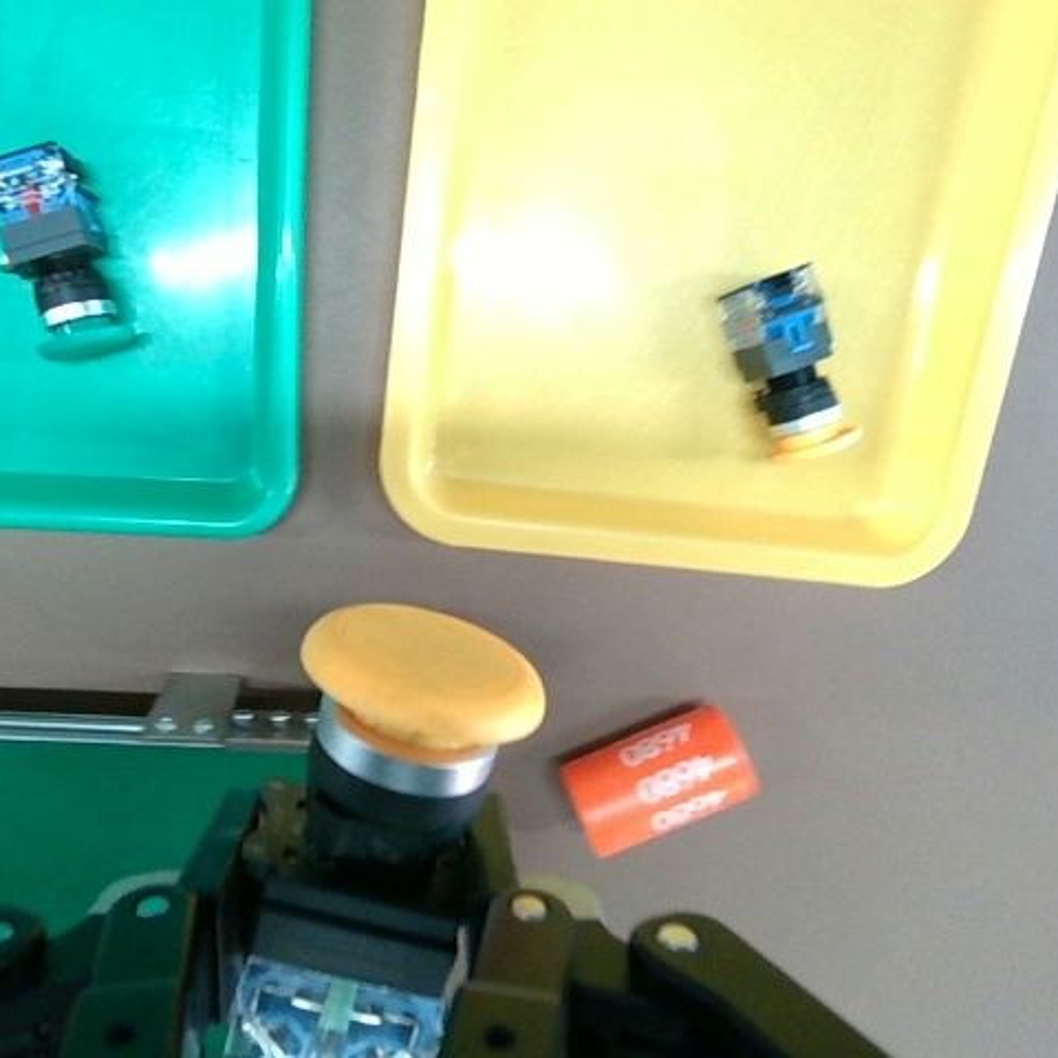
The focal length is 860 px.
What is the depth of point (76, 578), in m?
0.392
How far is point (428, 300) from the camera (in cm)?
34.7
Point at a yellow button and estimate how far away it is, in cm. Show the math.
Position in the image: (426, 677)
Endpoints: (304, 639), (540, 717)
Span in pixels = sqrt((540 - 304)**2 + (717 - 639)**2) = 249 px
Real span ~ 4.3 cm
Distance = focal length * real span / span in pixels = 860 * 4.3 / 249 = 14.9 cm
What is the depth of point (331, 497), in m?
0.389
